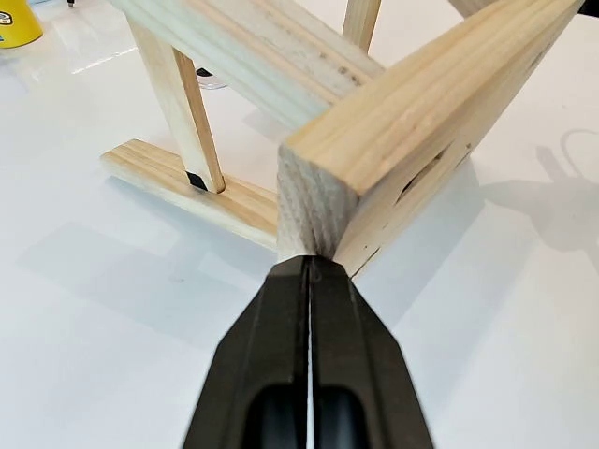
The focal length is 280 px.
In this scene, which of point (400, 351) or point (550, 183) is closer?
point (400, 351)

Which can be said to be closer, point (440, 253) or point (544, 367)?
point (544, 367)

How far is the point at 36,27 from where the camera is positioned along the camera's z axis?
43.0cm

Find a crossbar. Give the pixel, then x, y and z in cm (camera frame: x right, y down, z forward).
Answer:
(183, 103), at (-5.7, -6.6, 13.3)

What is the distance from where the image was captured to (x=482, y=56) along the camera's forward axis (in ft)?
0.334

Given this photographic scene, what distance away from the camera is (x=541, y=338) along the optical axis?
0.187 m

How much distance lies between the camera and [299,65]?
10.0cm

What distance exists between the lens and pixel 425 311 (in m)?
0.196

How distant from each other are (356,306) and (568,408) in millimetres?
190

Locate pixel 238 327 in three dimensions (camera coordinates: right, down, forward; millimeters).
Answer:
(-16, 20, 67)

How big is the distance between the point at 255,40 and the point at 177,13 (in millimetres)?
35

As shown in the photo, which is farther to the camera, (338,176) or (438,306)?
(438,306)

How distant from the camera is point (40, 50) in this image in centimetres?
41.2

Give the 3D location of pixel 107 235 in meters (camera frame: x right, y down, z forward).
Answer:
(-0.160, -0.008, 0.229)

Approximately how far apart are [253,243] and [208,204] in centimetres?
4.5

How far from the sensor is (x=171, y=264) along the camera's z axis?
8.44 inches

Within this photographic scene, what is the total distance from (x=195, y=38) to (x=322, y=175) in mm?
90

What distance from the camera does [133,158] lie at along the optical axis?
24.7cm
